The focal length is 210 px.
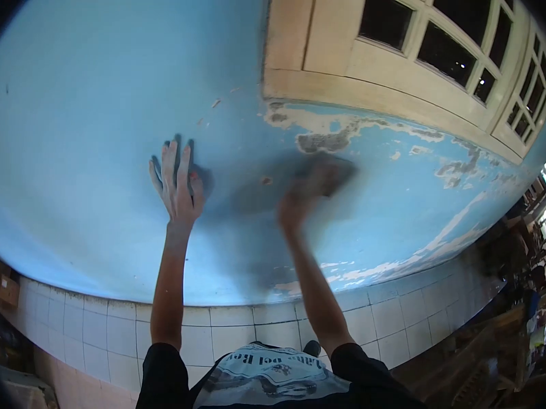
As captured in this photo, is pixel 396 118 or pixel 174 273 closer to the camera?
pixel 396 118

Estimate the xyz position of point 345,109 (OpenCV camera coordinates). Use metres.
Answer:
(0.111, -0.145, 0.282)

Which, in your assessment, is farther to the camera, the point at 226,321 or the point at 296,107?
the point at 226,321

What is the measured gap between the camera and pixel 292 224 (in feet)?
1.315

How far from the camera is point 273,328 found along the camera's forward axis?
1.299 meters

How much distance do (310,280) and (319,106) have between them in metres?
0.305

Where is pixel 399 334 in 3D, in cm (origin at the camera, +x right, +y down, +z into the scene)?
(103.1, 105.8, 123.6)

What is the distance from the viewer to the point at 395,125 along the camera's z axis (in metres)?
0.306

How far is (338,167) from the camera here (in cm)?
37.5

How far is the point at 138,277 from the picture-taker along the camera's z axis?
1.155m

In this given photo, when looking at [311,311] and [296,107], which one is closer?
[296,107]

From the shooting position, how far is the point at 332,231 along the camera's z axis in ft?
1.896

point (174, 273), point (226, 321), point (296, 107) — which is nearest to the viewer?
point (296, 107)

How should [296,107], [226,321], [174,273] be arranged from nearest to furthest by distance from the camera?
[296,107] < [174,273] < [226,321]

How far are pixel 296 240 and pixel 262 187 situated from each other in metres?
0.121

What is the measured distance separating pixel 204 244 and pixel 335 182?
1.270 ft

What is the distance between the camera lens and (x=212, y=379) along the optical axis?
275mm

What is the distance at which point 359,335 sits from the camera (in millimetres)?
1240

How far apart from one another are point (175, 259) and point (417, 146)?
1.742ft

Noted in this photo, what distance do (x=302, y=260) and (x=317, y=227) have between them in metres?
0.168

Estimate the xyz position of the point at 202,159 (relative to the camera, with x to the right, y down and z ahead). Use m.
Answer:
(-0.117, -0.075, 0.327)

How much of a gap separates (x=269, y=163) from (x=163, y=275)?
282mm

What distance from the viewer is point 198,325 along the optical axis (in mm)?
1217
